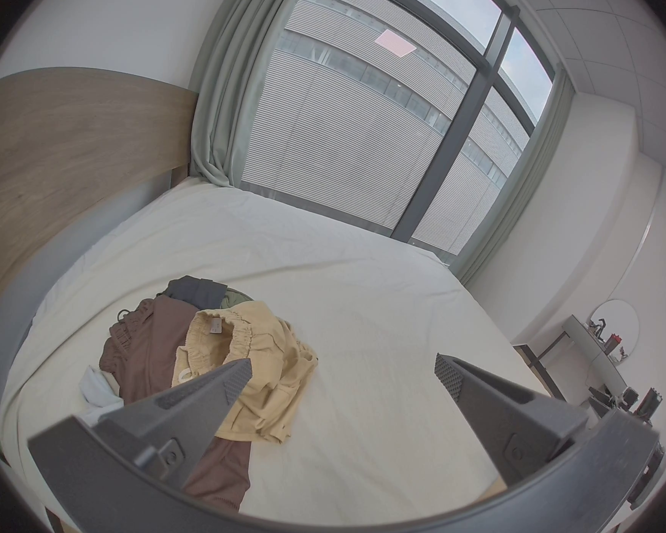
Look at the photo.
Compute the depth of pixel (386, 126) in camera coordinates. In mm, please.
1099
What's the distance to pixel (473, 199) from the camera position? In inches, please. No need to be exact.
58
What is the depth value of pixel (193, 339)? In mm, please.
302
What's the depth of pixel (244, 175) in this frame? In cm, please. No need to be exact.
111
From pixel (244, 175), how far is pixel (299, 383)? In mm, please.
1209
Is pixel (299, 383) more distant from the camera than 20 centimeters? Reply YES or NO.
YES
